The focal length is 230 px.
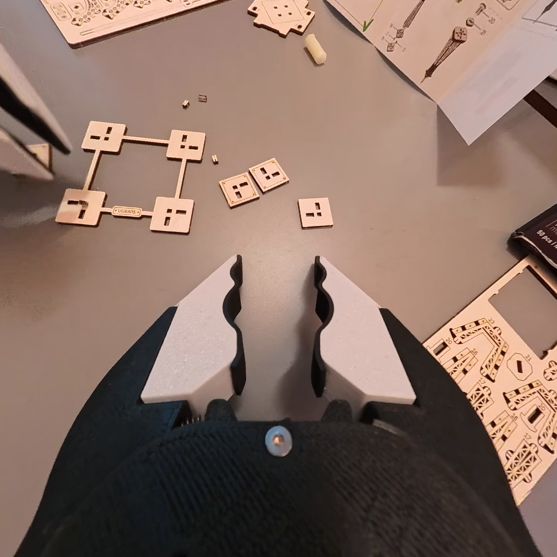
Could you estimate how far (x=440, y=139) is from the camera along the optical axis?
0.199 m

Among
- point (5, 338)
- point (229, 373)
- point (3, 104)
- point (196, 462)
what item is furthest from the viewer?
point (5, 338)

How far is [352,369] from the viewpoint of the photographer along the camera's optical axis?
0.225 ft

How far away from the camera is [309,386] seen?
13.8 cm

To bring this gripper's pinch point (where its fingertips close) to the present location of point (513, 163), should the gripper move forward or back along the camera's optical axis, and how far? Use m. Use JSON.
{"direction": "forward", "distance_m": 0.045}

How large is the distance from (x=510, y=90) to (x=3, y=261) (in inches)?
13.07

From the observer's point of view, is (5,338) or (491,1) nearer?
(5,338)

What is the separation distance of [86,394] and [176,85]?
23.4 cm

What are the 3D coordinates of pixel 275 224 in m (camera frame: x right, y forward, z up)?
(-0.002, 0.165, 0.038)

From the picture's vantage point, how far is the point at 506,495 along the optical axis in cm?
4.6

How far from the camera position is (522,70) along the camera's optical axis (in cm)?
14.5

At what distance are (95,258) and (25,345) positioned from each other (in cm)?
6.0

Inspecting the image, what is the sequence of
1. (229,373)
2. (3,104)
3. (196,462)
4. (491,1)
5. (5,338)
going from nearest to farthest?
(196,462) < (229,373) < (3,104) < (5,338) < (491,1)

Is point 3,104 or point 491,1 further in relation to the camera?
point 491,1

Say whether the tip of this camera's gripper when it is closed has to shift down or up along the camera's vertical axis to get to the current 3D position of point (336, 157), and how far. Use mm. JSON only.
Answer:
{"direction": "up", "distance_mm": 82}

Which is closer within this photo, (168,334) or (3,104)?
(168,334)

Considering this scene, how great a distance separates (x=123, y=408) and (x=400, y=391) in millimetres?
72

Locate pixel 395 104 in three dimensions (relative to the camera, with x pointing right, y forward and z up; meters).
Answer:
(0.103, 0.207, 0.154)

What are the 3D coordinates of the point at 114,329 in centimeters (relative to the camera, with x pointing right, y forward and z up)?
(-9.7, 13.8, -3.0)

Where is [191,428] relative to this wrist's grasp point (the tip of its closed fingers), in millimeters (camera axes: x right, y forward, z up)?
(-19, -101, -47)

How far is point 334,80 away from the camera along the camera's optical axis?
209 mm

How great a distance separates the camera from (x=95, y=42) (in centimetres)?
19.9

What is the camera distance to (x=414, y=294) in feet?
0.522

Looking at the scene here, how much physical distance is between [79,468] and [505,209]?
10.80 inches

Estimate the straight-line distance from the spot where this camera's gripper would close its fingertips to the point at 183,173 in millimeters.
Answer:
94

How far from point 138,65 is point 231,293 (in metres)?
0.230

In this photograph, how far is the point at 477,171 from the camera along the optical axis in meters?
0.193
